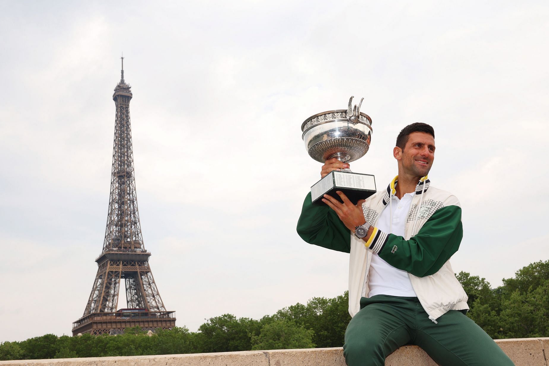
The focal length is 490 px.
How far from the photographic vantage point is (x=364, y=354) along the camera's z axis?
3012 millimetres

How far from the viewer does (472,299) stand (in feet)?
113

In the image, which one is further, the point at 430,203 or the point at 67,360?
the point at 430,203

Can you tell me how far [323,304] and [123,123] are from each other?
125 feet

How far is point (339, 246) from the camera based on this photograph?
3.97m

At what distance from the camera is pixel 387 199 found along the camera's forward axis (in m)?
3.85

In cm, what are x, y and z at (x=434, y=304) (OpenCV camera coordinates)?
(108, 82, 328)

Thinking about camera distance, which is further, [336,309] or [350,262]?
[336,309]

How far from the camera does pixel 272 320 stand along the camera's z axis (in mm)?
43844

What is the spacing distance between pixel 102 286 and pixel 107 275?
129 cm

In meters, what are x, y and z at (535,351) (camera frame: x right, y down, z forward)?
(2.52, 1.63, 4.72)

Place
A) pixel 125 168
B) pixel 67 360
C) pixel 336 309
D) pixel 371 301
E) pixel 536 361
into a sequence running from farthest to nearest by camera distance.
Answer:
1. pixel 125 168
2. pixel 336 309
3. pixel 536 361
4. pixel 371 301
5. pixel 67 360

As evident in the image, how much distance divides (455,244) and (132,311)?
5487cm

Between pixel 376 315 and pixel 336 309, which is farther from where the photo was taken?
pixel 336 309

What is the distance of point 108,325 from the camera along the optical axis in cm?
5245

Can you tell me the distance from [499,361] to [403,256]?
2.91 ft

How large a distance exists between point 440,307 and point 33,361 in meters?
2.57

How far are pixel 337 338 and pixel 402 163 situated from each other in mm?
36241

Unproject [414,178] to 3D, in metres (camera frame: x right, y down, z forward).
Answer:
(1.10, -0.03, 3.85)

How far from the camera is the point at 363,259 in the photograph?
3.56m

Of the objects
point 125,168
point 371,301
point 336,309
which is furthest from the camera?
point 125,168

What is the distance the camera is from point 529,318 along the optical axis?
29215mm

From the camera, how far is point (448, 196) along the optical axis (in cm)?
355
